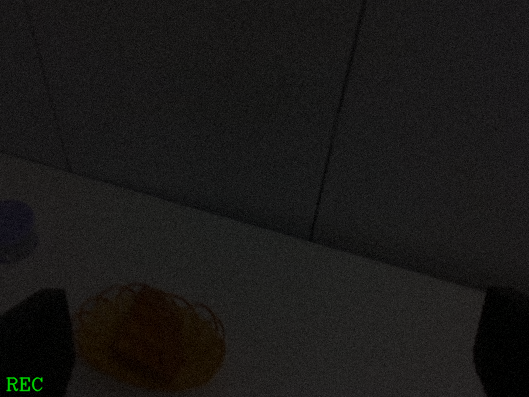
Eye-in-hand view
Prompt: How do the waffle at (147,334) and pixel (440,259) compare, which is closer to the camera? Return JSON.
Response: {"value": "waffle at (147,334)"}

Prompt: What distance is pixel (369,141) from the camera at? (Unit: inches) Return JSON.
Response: {"value_in": 24.1}

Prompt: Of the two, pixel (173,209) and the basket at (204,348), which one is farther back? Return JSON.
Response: {"value": "pixel (173,209)"}

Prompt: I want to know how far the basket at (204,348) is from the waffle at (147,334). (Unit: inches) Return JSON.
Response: {"value_in": 2.8}

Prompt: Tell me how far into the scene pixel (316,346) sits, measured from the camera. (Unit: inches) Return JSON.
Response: {"value_in": 24.8}

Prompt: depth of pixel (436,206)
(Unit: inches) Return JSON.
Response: {"value_in": 25.8}

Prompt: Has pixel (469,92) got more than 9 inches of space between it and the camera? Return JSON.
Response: {"value": true}

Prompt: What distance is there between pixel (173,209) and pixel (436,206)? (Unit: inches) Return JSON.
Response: {"value_in": 15.1}

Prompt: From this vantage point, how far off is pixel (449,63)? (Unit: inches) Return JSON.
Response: {"value_in": 20.2}

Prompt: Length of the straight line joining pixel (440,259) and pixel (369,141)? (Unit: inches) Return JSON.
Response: {"value_in": 9.0}

